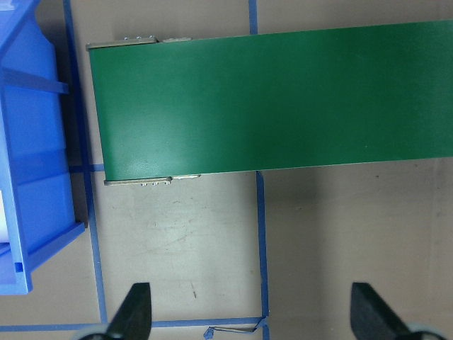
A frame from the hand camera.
Gripper needs to go left or right to reach the blue bin located at (38, 226)? Reply in plain English. -> Easy: left.
How far is the blue bin located at (38, 226) in front of your fingers, counting only the direction they point? Reply in plain English. -> 21.0 centimetres from the fingertips.
